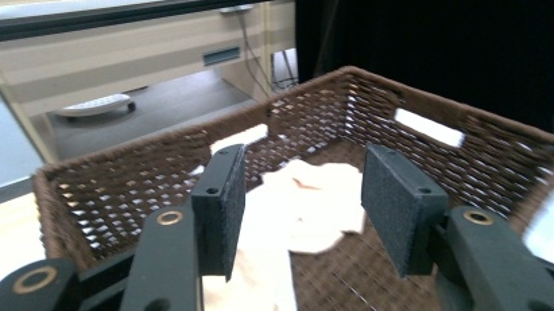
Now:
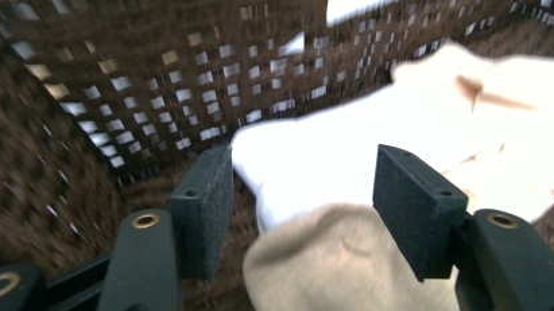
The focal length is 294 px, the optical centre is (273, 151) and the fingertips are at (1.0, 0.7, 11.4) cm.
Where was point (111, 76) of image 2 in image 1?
[100, 194]
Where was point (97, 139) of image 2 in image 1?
[86, 230]
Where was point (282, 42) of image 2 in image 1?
[189, 170]
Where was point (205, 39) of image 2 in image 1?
[149, 173]
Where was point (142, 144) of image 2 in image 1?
[111, 232]
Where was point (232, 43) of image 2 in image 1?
[163, 174]
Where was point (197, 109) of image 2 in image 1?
[145, 209]
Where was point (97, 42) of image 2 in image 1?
[96, 179]
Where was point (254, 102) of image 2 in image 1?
[178, 203]
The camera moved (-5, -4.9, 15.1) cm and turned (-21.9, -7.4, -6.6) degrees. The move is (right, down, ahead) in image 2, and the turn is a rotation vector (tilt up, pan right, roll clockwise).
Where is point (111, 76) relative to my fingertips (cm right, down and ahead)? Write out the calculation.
Match in image 1: (100, 194)
Lens distortion: small, but the shift is too small to rely on once the turn is undone
Estimated depth ≈ 13.2 cm
Right of the camera = (x − centre x) × depth ÷ focal length = (111 − 273) × 13.2 ÷ 294 = -7.3 cm
Down from the camera = (y − centre y) × depth ÷ focal length = (76 − 151) × 13.2 ÷ 294 = -3.4 cm
Offset = (right, down, depth) − fingertips = (-7.3, -3.4, 13.2) − (1.0, 0.7, 11.4) = (-8.3, -4.1, 1.8) cm
Would closing now pinch that exact spot? no
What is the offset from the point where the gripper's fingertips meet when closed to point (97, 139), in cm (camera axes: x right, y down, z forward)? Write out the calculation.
Match in image 1: (86, 230)
Lens distortion: too large to triangulate
Estimated depth ≈ 15.5 cm
Right of the camera = (x − centre x) × depth ÷ focal length = (97 − 273) × 15.5 ÷ 294 = -9.3 cm
Down from the camera = (y − centre y) × depth ÷ focal length = (139 − 151) × 15.5 ÷ 294 = -0.6 cm
Offset = (right, down, depth) − fingertips = (-9.3, -0.6, 15.5) − (1.0, 0.7, 11.4) = (-10.3, -1.3, 4.1) cm
Would closing now pinch that exact spot? no
